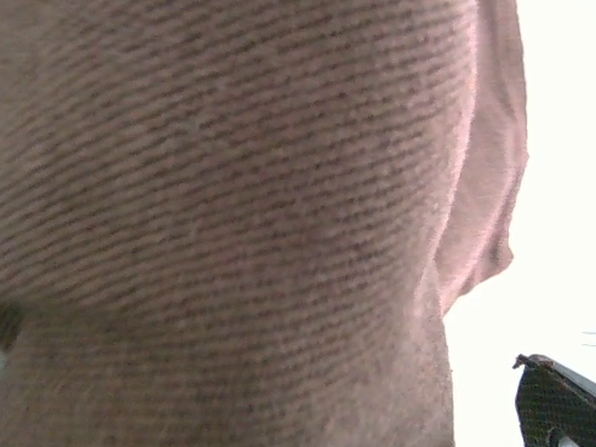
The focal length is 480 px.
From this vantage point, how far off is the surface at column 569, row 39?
52.1 cm.
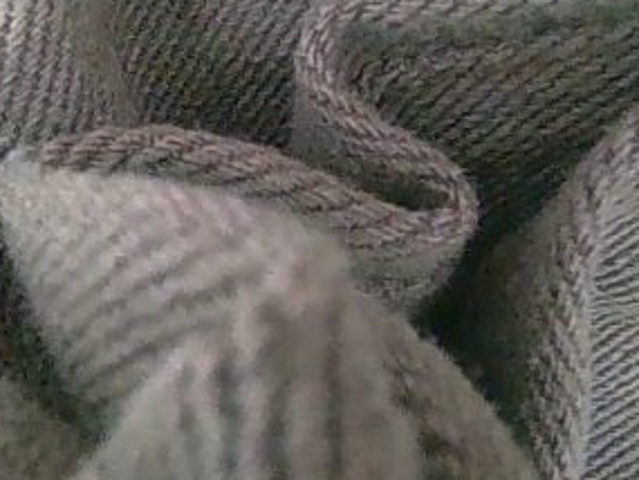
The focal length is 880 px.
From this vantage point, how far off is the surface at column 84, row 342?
7.0 cm.
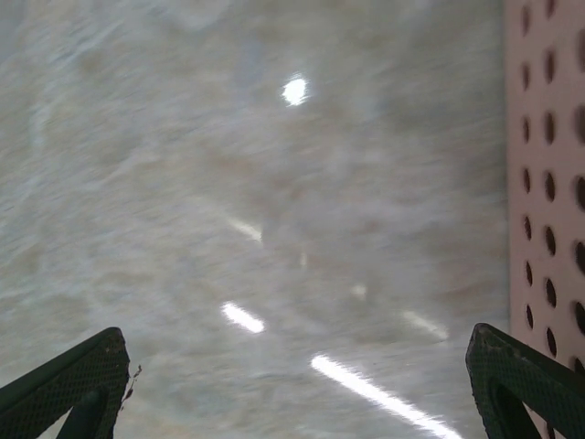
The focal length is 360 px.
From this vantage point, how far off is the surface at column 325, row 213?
14.7 cm.
